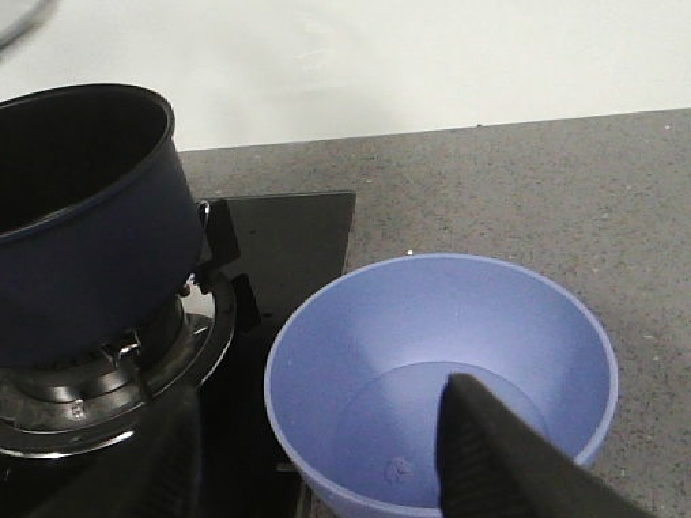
When the spot at (222, 22) and the spot at (596, 250) are compared by distance to the camera, the closer is the spot at (596, 250).
When the spot at (116, 131) and the spot at (558, 16) are compared by distance to the camera, the closer is the spot at (116, 131).
When the spot at (565, 422) and the spot at (230, 89) are compared by distance to the camera, the closer is the spot at (565, 422).
The estimated depth of the spot at (444, 437) from the camera is 112 mm.
Between the spot at (596, 250) and the spot at (116, 131), the distance is 322 mm.
